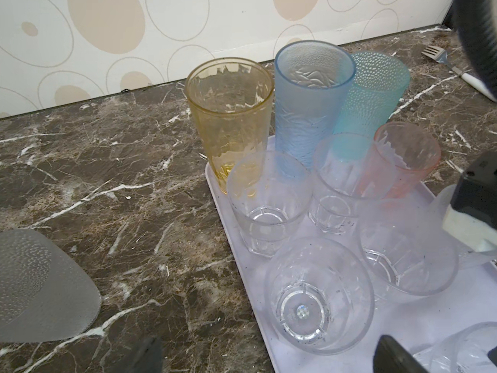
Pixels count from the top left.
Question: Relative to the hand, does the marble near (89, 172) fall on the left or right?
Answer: left

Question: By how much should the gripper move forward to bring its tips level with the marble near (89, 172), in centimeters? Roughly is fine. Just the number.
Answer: 29

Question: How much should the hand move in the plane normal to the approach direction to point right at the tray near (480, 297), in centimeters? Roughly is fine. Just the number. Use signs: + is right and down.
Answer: (24, 12)

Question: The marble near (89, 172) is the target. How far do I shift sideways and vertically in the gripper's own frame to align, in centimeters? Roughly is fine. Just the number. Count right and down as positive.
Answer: (-25, 4)

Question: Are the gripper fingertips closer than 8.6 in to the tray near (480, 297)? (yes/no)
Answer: No.

